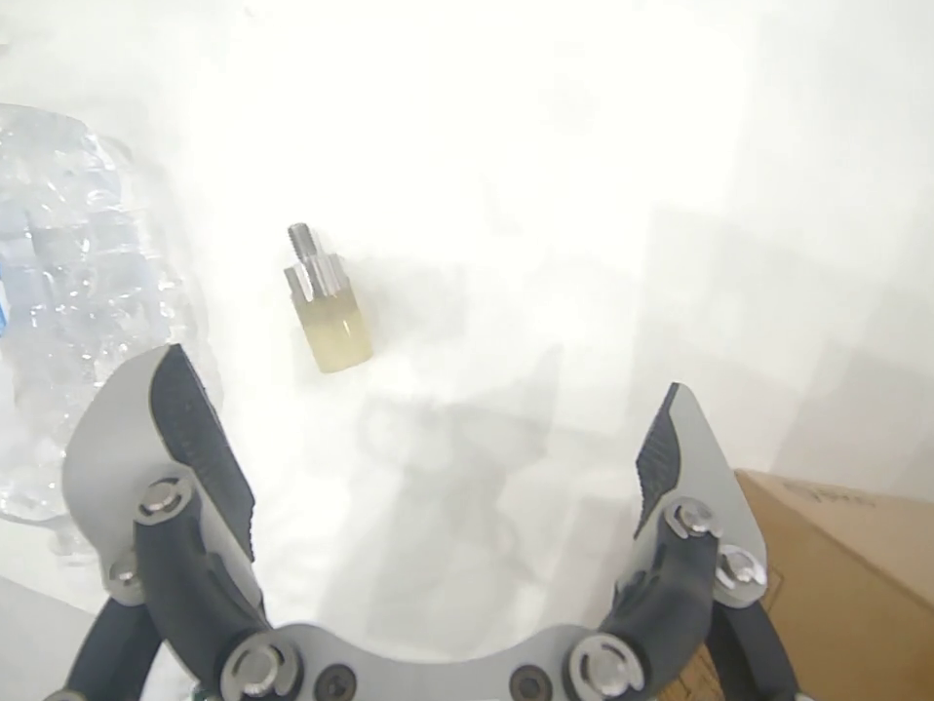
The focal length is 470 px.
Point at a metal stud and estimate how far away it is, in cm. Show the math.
Location: (327, 314)
Edges: (295, 224), (350, 367)
Size in pixels = sqrt((350 - 295)**2 + (367 - 224)**2) = 153 px
Physical size ~ 6.3 cm
Depth = focal length * physical size / size in pixels = 470 * 6.3 / 153 = 19.4 cm
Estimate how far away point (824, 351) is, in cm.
25.2
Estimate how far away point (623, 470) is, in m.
0.25
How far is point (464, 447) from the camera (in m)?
0.24
